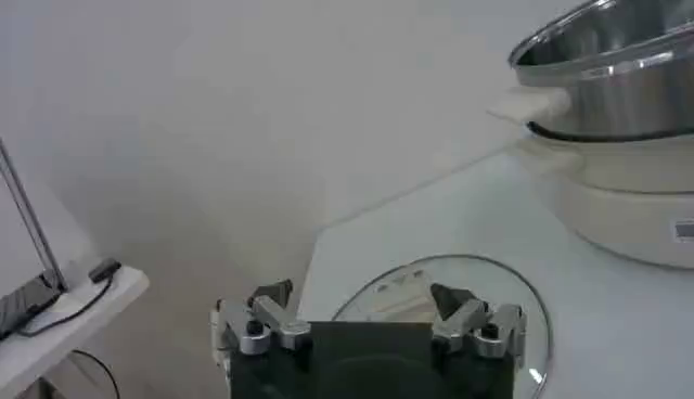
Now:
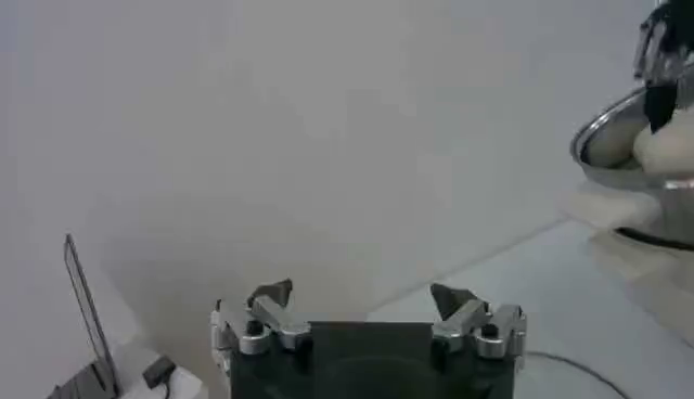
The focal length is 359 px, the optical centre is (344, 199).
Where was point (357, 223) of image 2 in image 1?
[310, 142]
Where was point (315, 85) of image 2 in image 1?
out of view
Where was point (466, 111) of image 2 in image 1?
[423, 28]
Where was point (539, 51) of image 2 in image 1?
out of view
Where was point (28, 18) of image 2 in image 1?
out of view
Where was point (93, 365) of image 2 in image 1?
[42, 276]
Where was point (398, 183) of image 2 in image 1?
[352, 102]
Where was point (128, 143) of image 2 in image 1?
[62, 42]
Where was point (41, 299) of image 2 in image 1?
out of view
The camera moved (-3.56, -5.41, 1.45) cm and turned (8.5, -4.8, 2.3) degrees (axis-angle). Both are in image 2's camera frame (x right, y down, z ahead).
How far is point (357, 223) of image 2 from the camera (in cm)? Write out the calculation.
In image 1: (310, 142)
Lens distortion: small
Corrected for the turn = (310, 142) rotated by (-8.5, 4.8, -2.3) degrees = (339, 197)
Disparity in y = 197 - 223 = -26 px
Pixels from centre = 197 - 199 = -2 px
Depth = (focal length * move down - pixels from centre * move ahead) / disparity = (359 * (-5.41) - (-2) * 1.45) / (-26) = (-1942.19 - (-2.9)) / (-26) = -1939.29 / (-26) = 74.6 cm
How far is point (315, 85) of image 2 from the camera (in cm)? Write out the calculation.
In image 1: out of view, so can't triangulate
Estimated depth ~ 65.2 cm
